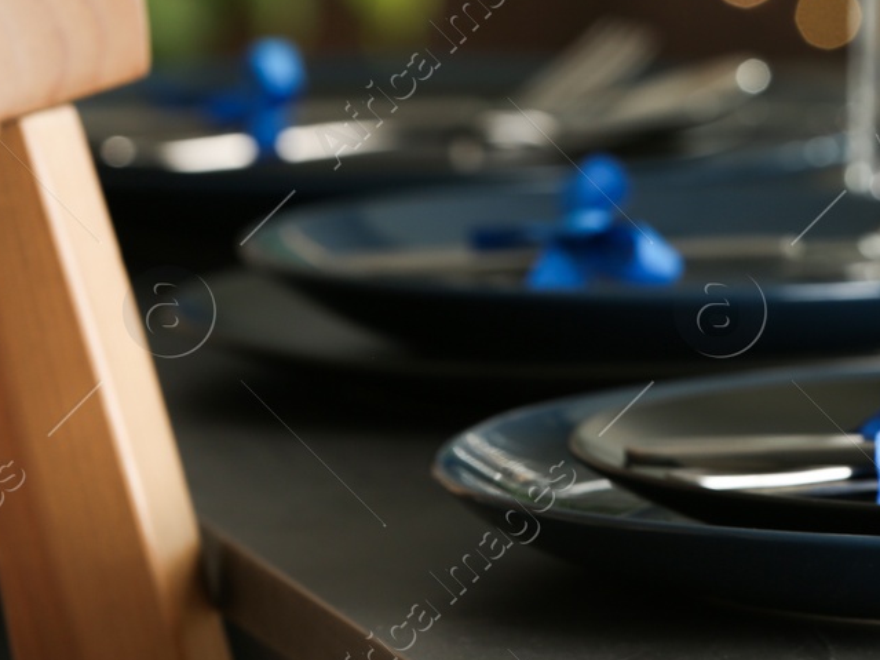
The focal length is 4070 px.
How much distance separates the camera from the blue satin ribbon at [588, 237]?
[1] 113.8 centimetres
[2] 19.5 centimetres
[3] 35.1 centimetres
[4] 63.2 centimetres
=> [1] 113.8 centimetres
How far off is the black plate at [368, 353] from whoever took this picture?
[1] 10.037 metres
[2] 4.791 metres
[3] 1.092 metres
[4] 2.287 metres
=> [3] 1.092 metres
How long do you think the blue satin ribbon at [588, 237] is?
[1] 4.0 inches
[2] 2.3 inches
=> [2] 2.3 inches
